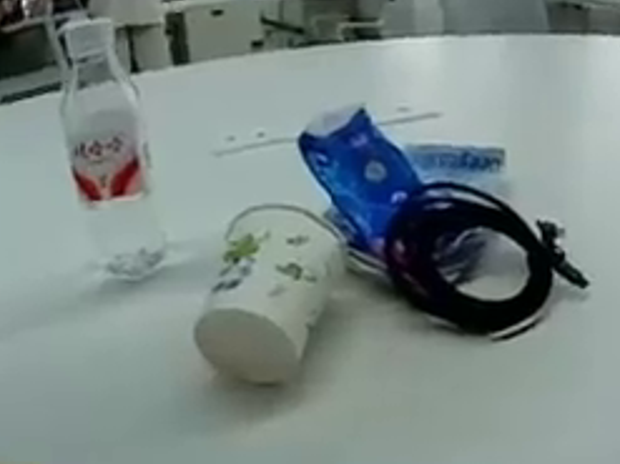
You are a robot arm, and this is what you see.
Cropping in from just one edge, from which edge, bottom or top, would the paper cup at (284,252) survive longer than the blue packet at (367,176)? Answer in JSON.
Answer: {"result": "top"}
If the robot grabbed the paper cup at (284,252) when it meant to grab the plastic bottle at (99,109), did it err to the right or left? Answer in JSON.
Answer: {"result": "right"}
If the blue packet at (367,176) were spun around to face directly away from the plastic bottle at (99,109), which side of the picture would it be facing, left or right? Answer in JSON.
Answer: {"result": "right"}
